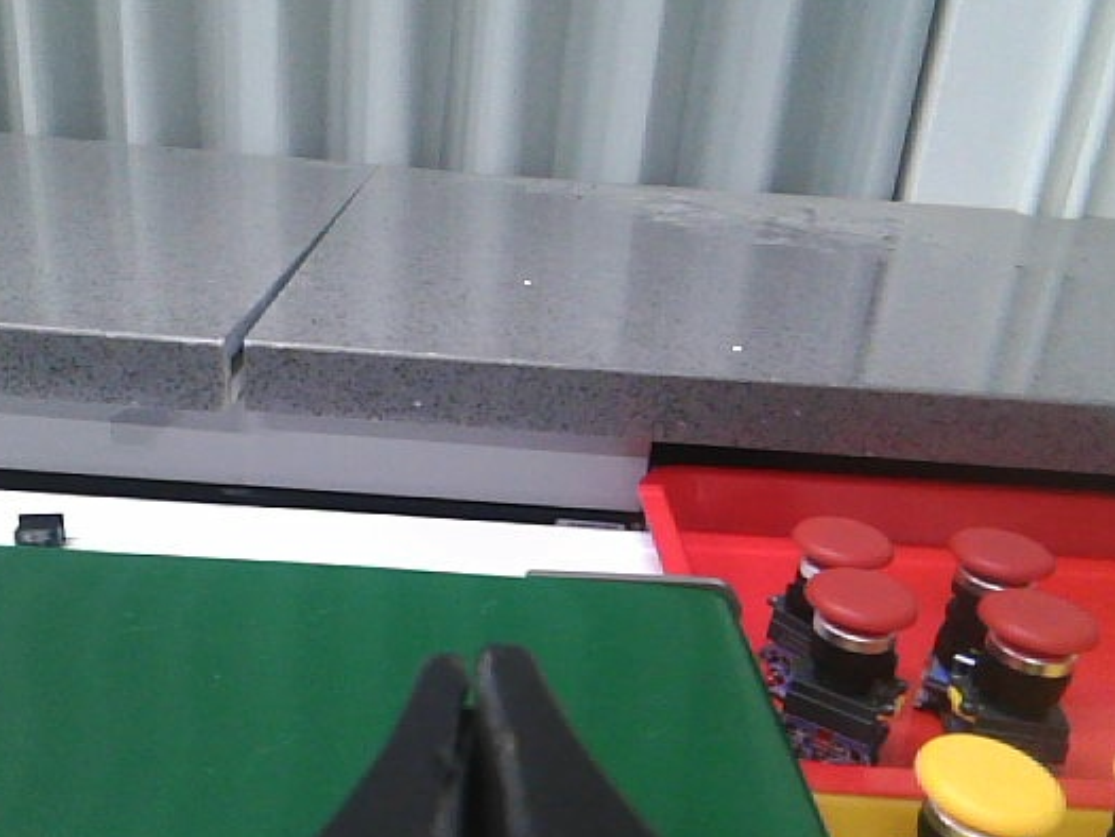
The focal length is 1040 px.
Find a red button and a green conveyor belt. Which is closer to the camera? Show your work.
Red button: at (859, 600), depth ≈ 36.8 cm
Green conveyor belt: at (20, 710), depth ≈ 30.0 cm
Comparison: 30.0 < 36.8
Closer: green conveyor belt
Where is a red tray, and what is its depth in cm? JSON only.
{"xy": [723, 523], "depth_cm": 57.1}
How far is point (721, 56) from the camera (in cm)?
108.8
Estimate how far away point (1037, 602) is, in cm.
37.3
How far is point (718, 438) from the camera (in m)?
0.54
